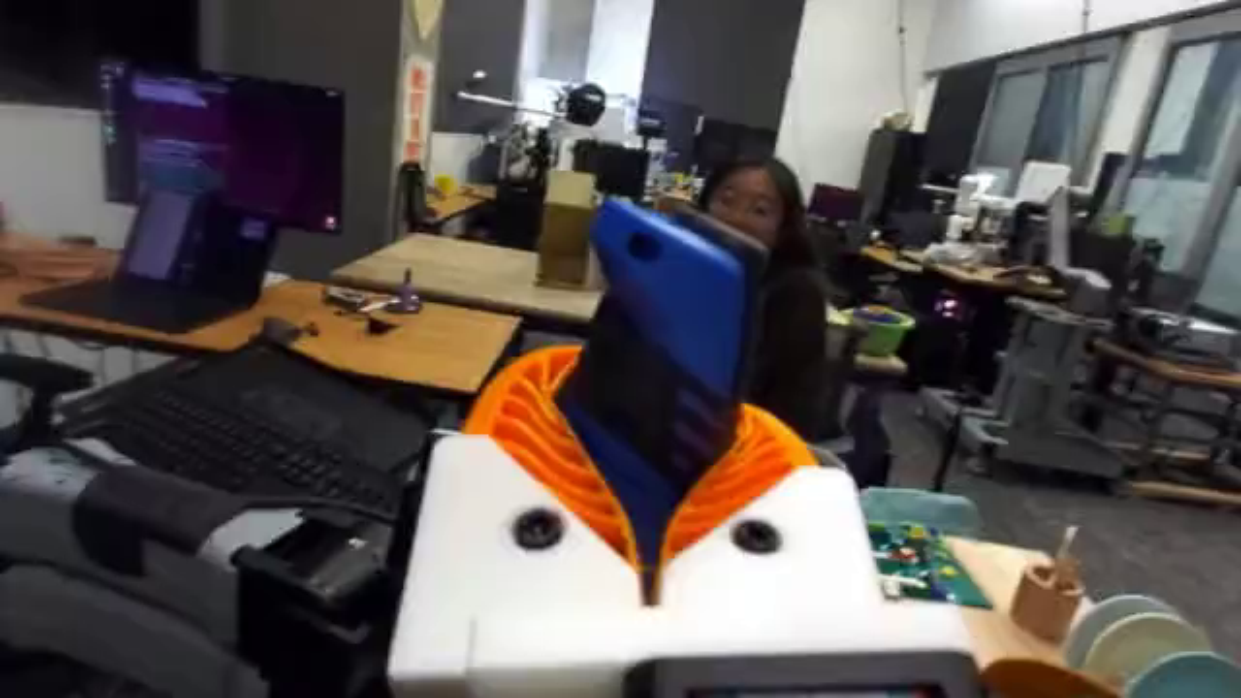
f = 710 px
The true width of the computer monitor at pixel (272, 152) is 291 mm.
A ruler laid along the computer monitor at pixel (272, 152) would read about 605 mm.
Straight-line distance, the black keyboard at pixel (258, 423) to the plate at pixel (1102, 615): 894 mm.
